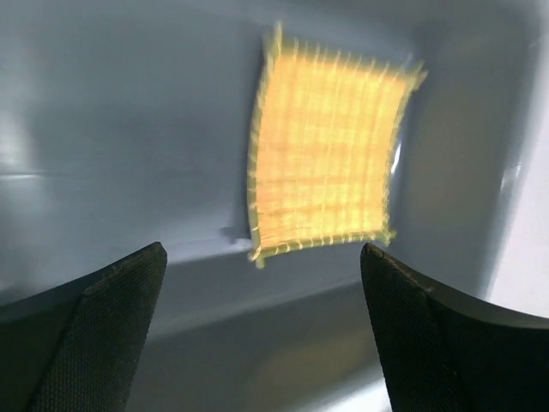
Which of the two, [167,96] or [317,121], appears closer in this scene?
[167,96]

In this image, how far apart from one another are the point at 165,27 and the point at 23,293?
0.862ft

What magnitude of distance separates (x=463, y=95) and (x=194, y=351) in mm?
414

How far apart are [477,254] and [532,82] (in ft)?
0.635

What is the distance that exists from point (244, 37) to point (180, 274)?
250 mm

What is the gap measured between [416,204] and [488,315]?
41.5cm

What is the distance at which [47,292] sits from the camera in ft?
0.289

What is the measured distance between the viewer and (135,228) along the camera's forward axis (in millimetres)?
324

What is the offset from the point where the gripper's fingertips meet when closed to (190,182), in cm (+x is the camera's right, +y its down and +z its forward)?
(-7.9, -4.4, 19.3)

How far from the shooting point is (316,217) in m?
0.429

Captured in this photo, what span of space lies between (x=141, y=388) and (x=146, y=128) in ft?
0.748

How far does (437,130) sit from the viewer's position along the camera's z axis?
1.397 feet

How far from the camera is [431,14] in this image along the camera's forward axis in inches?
14.60

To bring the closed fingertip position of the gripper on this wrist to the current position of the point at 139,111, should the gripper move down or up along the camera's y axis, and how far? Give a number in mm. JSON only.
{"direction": "up", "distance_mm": 105}

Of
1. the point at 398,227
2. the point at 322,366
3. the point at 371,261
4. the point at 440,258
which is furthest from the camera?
the point at 398,227

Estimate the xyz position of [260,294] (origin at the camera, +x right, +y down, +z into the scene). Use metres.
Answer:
(-0.017, 0.104, 0.412)

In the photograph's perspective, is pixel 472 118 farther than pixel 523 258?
No

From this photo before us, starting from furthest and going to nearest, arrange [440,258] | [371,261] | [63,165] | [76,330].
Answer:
[440,258] > [63,165] > [371,261] > [76,330]

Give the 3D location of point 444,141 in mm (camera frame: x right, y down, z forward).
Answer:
(213, -85, 419)

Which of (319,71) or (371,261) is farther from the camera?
(319,71)

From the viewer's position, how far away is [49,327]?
0.072 metres

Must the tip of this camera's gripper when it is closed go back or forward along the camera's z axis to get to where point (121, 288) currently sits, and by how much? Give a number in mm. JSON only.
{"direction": "back", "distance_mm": 44}

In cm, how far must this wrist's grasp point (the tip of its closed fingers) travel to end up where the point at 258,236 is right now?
24.1

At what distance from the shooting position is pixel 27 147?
26.7 cm

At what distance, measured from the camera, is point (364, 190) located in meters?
0.461

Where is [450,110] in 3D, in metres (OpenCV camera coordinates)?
(0.216, -0.121, 0.409)

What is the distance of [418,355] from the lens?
8.8cm
